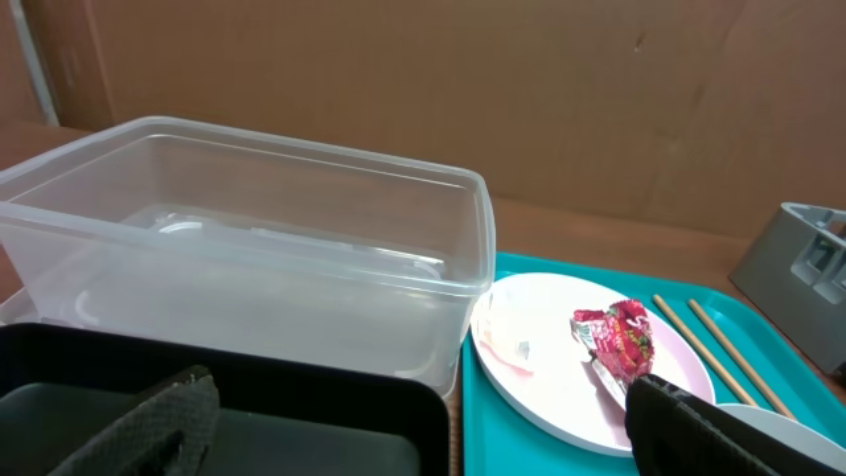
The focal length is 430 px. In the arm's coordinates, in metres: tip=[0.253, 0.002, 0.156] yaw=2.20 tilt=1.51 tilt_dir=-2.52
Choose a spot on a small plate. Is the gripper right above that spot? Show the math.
Small plate: at (545, 378)
Where the gripper would land: below the picture
Error right in the picture ≈ 0.119 m
Error up in the picture ≈ 0.161 m
Picture right, in the arm's axes = (cos(yaw), sin(yaw)) = (cos(2.20), sin(2.20)) = (-0.589, 0.808)
Picture up, in the arm's axes = (-sin(yaw), cos(yaw)) = (-0.808, -0.589)
Move = error right × picture right + error up × picture up = 0.119 × (-0.589, 0.808) + 0.161 × (-0.808, -0.589) = (-0.200, 0.001) m
Target = tip + move = (0.253, 0.002) + (-0.200, 0.001) = (0.053, 0.003) m
Distance to move = √((-0.200)² + 0.001²) = 0.200 m
Lined up (within 0.02 m)? 0.200 ≥ 0.02, so no
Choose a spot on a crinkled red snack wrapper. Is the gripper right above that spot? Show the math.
Crinkled red snack wrapper: at (615, 331)
Where the gripper would land: below the picture
Error right in the picture ≈ 0.177 m
Error up in the picture ≈ 0.194 m
Picture right, in the arm's axes = (cos(yaw), sin(yaw)) = (cos(2.20), sin(2.20)) = (-0.589, 0.808)
Picture up, in the arm's axes = (-sin(yaw), cos(yaw)) = (-0.808, -0.589)
Move = error right × picture right + error up × picture up = 0.177 × (-0.589, 0.808) + 0.194 × (-0.808, -0.589) = (-0.261, 0.029) m
Target = tip + move = (0.253, 0.002) + (-0.261, 0.029) = (-0.008, 0.031) m
Distance to move = √((-0.261)² + 0.029²) = 0.263 m
Lined up (within 0.02 m)? 0.263 ≥ 0.02, so no
